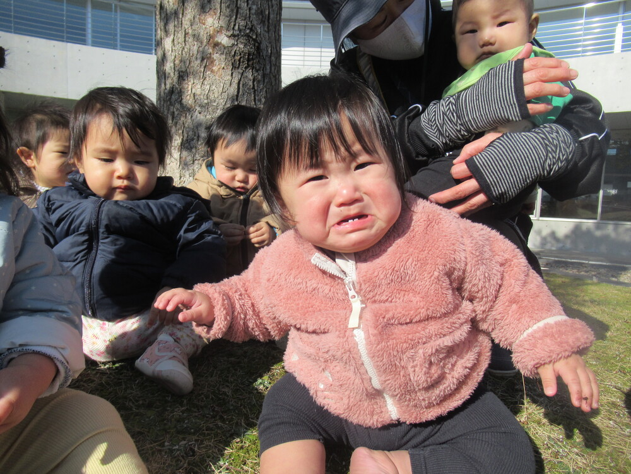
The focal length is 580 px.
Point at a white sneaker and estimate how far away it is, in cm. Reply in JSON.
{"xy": [166, 365], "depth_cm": 85.4}
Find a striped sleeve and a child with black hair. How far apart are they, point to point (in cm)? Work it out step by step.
Striped sleeve: pixel (522, 161), depth ≈ 79.9 cm
Child with black hair: pixel (129, 234), depth ≈ 98.9 cm
Difference across the image ≈ 60.8 cm
Depth difference = 98.9 - 79.9 = 19.0 cm
Total distance = √(difference across the image² + depth difference²) = √(60.8² + 19.0²) = 63.7 cm
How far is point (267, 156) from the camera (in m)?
0.733
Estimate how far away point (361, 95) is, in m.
0.713
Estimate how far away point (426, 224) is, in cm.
72.0
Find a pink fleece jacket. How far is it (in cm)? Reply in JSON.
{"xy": [397, 315], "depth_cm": 69.1}
